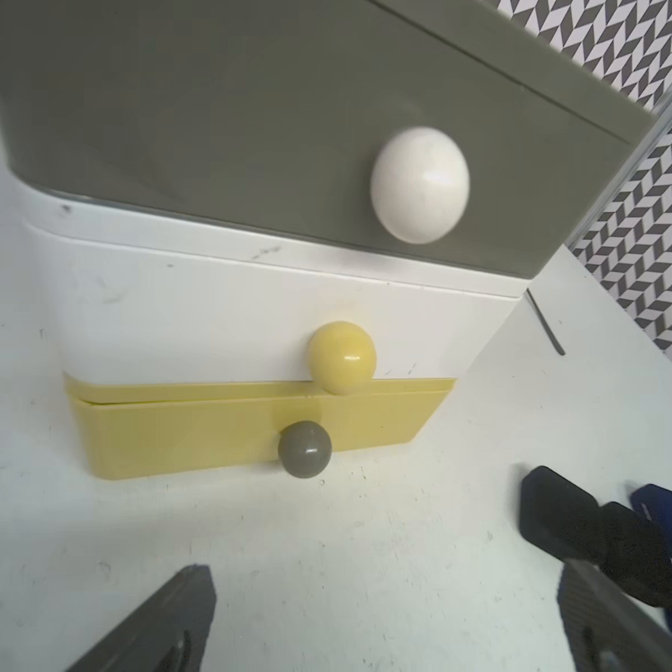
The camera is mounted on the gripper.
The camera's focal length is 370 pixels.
**Question:** How much further along its pointing direction must the tool tip go to reach the level of the white knob? (Unit: m)
**Answer:** 0.059 m

**Question:** How far must I push the gripper forward so the fingertips line up with the yellow bottom tier? (Unit: m)
**Answer:** 0.077 m

**Question:** On which side, left or right, of the fingers is the white knob?
**Answer:** right

**Question:** What is the vertical displacement of the white knob from the gripper axis in the gripper frame? (Unit: m)
**Answer:** up 0.080 m

**Question:** How should I move, left or right, to get my gripper in line with the yellow bottom tier?
**Answer:** left

